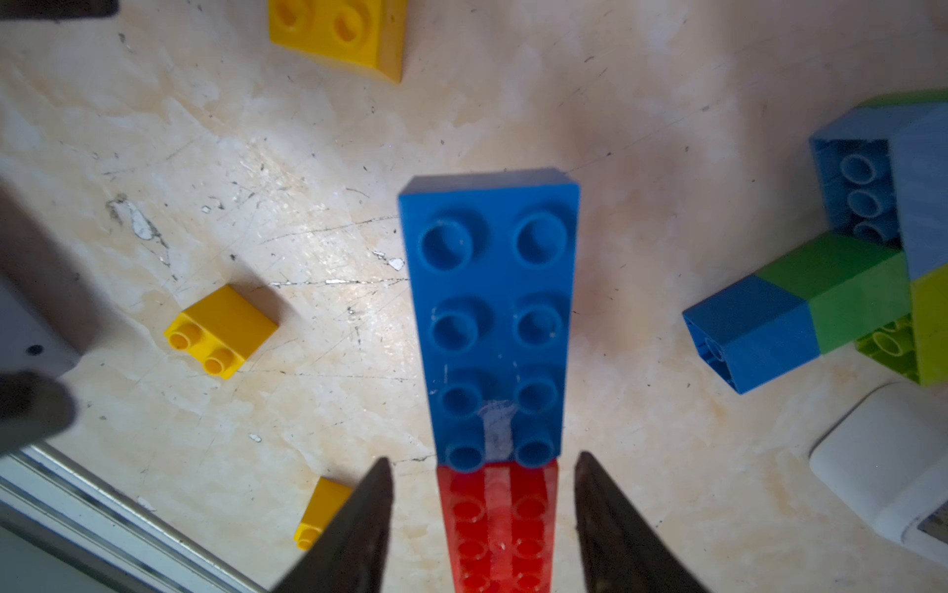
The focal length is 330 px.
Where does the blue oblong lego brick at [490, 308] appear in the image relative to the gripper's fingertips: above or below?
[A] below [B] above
[B]
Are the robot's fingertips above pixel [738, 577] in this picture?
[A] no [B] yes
[B]
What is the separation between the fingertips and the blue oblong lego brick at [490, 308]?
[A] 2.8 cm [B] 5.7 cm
[B]
